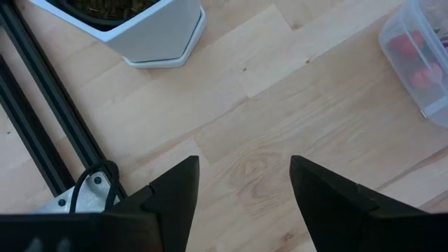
Distance from the fingertips to the white hexagonal pot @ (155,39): 172 millimetres.
Compared with the fingertips, the small strawberry @ (425,77) sits off to the side by 211 millimetres to the right.
Seen from the camera, the small strawberry @ (425,77) lies at a depth of 250 millimetres.
